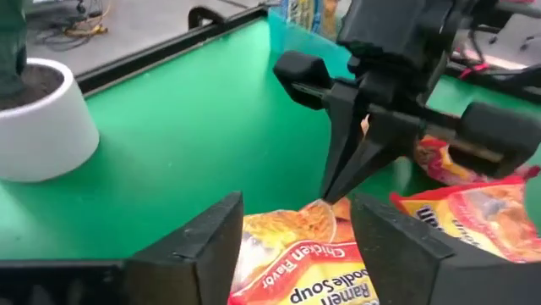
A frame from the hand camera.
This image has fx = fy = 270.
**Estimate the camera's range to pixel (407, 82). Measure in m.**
0.192

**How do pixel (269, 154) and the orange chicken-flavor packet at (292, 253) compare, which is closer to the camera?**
orange chicken-flavor packet at (292, 253)

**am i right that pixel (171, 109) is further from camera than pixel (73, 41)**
nope

